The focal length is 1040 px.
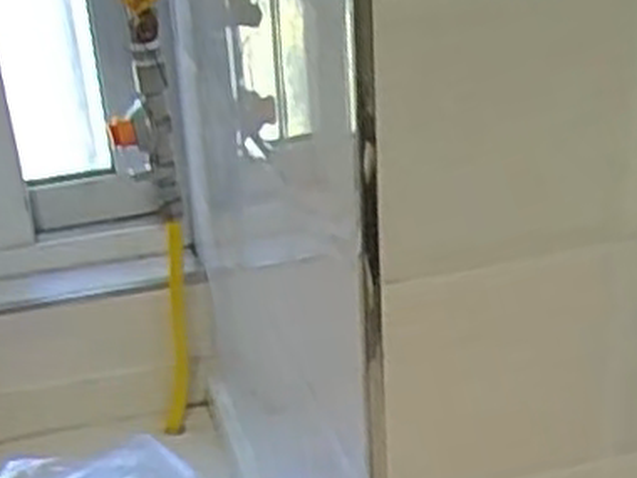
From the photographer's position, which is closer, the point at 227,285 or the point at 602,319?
the point at 602,319

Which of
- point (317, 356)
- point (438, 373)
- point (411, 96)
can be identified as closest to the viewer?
point (411, 96)

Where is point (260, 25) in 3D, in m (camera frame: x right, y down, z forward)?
(-0.061, -0.219, 1.078)

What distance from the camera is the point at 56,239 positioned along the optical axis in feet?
4.098

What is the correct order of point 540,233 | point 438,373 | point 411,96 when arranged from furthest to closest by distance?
point 438,373, point 540,233, point 411,96

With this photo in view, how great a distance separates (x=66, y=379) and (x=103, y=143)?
0.314 metres

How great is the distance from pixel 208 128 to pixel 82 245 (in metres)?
0.245

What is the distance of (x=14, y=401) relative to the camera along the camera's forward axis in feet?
3.935

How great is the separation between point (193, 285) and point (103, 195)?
16.4 centimetres

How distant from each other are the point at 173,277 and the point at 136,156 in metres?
0.214

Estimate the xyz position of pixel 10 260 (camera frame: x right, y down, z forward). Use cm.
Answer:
(-37.3, 2.6, 122.9)

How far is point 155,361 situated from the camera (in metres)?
1.236

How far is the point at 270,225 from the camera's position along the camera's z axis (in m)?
1.218

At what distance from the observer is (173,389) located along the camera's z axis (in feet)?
4.013

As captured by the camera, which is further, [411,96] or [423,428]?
[423,428]

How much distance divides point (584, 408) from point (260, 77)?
0.643 meters

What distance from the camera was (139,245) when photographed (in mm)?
1243

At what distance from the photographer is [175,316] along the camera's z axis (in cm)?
123.7

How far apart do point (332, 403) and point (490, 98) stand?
2.999 feet

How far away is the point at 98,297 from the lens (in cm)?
123.1

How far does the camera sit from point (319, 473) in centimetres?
118.8

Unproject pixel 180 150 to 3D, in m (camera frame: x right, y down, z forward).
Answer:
(-0.153, -0.098, 1.143)
